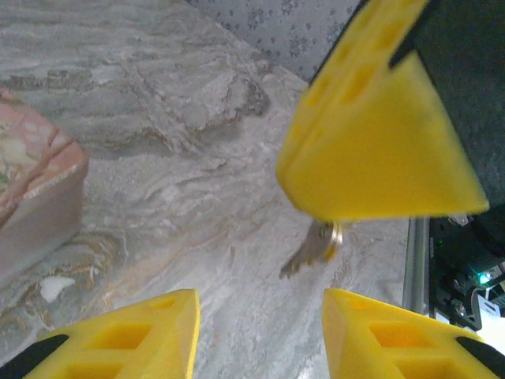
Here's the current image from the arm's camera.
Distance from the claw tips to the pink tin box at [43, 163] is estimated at 6.8 in.
